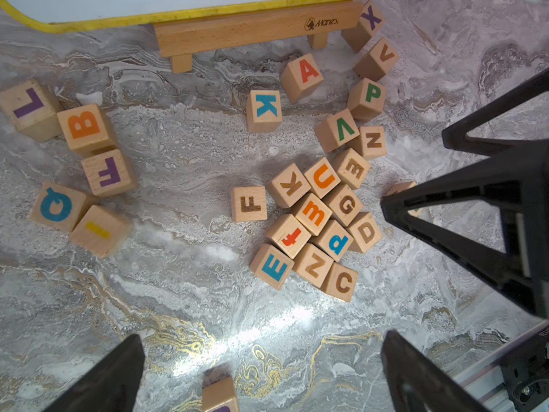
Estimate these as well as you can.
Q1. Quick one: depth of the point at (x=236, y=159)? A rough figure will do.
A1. 25 centimeters.

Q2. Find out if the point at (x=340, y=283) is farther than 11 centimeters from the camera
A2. Yes.

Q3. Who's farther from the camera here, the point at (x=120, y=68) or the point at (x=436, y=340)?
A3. The point at (x=436, y=340).

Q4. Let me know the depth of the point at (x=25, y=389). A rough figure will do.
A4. 19 centimeters.

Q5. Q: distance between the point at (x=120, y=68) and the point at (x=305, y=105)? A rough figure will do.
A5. 19 centimeters.

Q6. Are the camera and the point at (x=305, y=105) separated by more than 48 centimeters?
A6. No.

